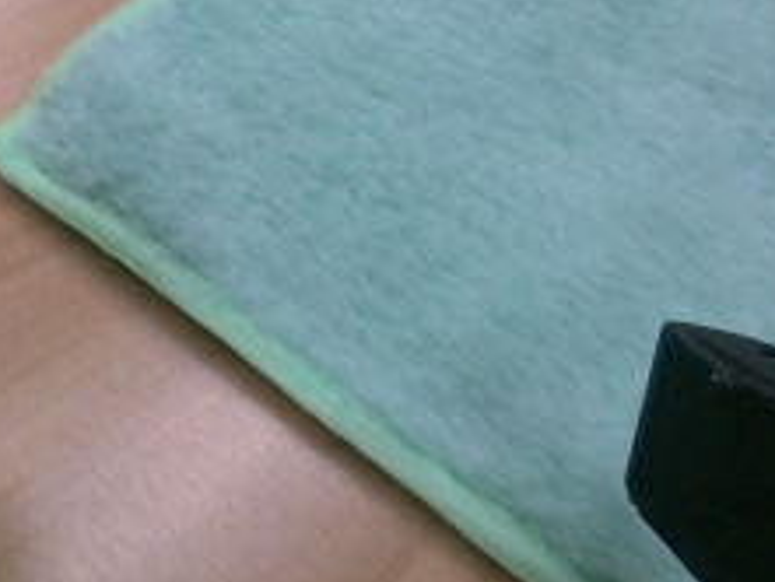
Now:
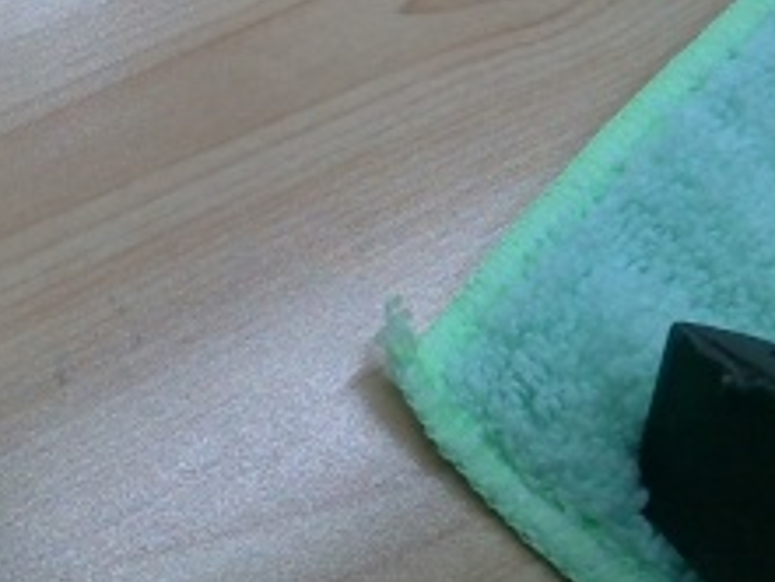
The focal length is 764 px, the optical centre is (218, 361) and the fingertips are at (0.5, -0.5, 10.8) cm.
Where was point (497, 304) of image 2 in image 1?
[59, 90]
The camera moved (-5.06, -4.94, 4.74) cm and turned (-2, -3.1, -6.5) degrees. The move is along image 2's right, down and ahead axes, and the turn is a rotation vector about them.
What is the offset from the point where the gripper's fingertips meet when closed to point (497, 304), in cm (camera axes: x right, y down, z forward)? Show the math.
Match in image 1: (59, 90)
Lens distortion: small
With the camera's turn undone = (59, 90) rotated by (2, 3.1, 6.5) degrees = (133, 48)
Shift in x = 133 - 497 = -364 px
Pixels from centre = 133 - 218 = -85 px
Depth = (focal length * move right - pixels from centre * move ahead) / shift = (764 * (-5.06) - (-85) * 4.74) / (-364) = (-3865.84 - (-402.9)) / (-364) = -3462.94 / (-364) = 9.5 cm
Right of the camera = (x - centre x) * depth / focal length = (497 - 218) * 9.5 / 764 = 3.5 cm
Down from the camera = (y - centre y) * depth / focal length = (304 - 361) * 9.5 / 764 = -0.7 cm
From the fingertips = (right, down, depth) - fingertips = (3.5, -0.7, 9.5) - (0.5, -0.5, 10.8) = (3.0, -0.2, -1.3) cm
Between the fingers? maybe
